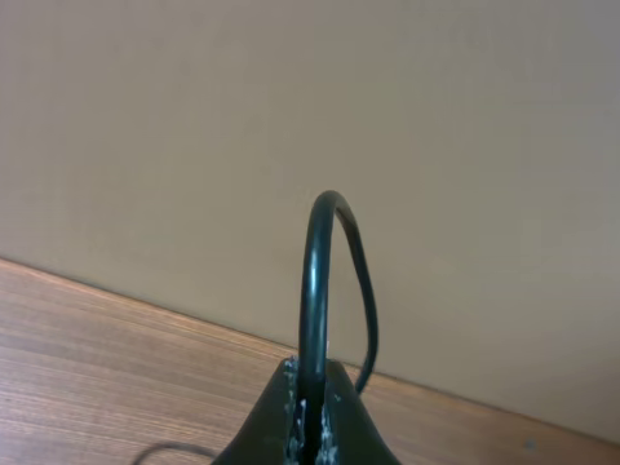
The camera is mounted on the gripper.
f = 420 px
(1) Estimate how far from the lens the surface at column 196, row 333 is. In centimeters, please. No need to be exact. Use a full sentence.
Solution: The depth of the surface at column 196, row 333 is 57 cm.
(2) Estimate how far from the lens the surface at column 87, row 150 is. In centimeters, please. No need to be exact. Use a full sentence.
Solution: The depth of the surface at column 87, row 150 is 42 cm.
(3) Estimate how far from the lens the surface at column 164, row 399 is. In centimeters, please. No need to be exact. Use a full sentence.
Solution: The depth of the surface at column 164, row 399 is 49 cm.
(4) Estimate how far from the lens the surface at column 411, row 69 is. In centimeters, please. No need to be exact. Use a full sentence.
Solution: The depth of the surface at column 411, row 69 is 34 cm.
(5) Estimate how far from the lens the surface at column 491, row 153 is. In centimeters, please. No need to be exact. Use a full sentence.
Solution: The depth of the surface at column 491, row 153 is 39 cm.
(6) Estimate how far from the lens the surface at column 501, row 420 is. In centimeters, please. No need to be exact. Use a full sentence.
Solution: The depth of the surface at column 501, row 420 is 67 cm.
